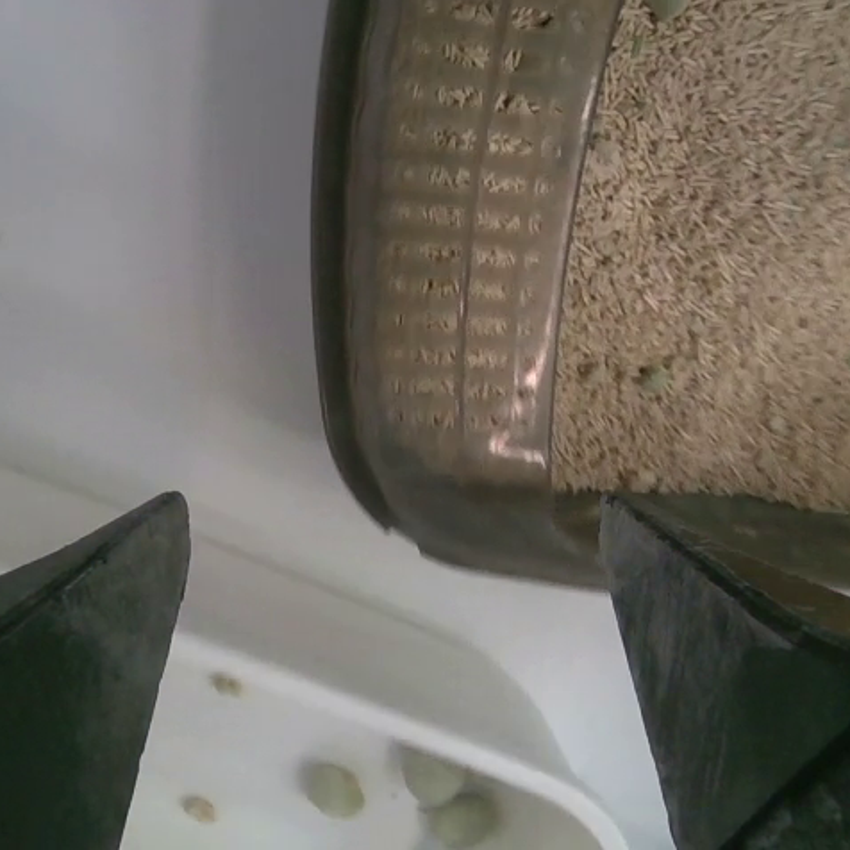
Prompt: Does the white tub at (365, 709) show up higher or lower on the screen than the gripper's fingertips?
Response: The white tub at (365, 709) is lower in the picture.

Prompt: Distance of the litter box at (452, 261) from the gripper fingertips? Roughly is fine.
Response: Around 3 inches, I'd say.

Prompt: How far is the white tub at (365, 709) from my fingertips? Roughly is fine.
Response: approx 4 inches

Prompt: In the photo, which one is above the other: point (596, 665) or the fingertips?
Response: The fingertips appear above point (596, 665) in the photo.

